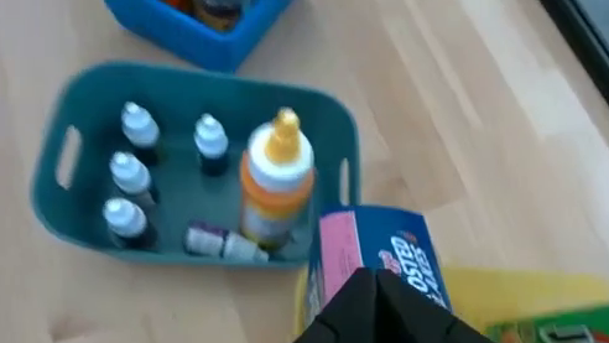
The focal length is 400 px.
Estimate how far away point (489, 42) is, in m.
0.377
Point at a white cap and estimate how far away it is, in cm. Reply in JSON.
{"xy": [139, 126], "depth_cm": 22.3}
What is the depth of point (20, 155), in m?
0.243
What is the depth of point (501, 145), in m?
0.335
